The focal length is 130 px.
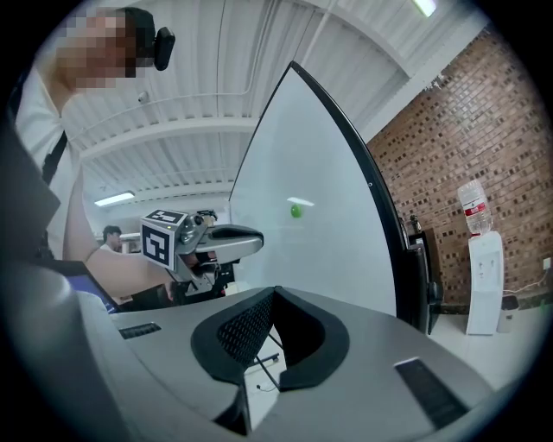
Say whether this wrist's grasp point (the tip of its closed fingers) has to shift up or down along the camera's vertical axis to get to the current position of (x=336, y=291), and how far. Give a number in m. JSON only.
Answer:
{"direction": "down", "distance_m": 0.099}

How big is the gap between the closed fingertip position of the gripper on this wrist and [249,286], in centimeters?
80.6

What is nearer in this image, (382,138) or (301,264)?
(301,264)

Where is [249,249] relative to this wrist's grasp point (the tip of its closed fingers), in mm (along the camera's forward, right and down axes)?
(87, -36, -6)

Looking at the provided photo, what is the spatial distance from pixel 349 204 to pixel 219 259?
0.237 metres

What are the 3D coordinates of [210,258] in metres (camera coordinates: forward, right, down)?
(0.179, -0.100, 0.060)

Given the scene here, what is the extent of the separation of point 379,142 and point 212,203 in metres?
4.387

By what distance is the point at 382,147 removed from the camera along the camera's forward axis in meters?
1.815

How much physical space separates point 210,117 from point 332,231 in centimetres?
241.6

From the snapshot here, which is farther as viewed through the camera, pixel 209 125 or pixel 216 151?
pixel 216 151

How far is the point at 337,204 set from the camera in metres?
0.242

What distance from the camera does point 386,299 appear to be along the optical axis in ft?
0.496

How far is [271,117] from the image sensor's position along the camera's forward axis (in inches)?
18.29

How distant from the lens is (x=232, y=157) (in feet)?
8.585

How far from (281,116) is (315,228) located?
1.359ft

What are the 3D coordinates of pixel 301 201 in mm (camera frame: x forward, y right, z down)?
(333, 64, -44)

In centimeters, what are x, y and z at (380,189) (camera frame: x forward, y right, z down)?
(16.8, 15.9, -4.5)

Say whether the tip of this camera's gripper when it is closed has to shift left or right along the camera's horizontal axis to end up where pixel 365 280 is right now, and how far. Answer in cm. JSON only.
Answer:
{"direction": "right", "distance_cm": 15.9}

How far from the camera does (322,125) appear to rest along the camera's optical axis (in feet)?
0.845

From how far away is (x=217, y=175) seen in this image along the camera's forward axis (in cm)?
308.1

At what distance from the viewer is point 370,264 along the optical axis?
183 millimetres

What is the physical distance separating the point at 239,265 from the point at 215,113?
2.201 meters

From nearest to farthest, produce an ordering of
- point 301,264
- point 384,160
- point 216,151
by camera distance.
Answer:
point 301,264, point 384,160, point 216,151

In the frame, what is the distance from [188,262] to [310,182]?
0.294 metres

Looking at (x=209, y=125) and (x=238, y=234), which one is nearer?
(x=238, y=234)

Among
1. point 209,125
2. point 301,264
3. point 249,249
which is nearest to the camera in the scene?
point 249,249

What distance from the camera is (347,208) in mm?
223
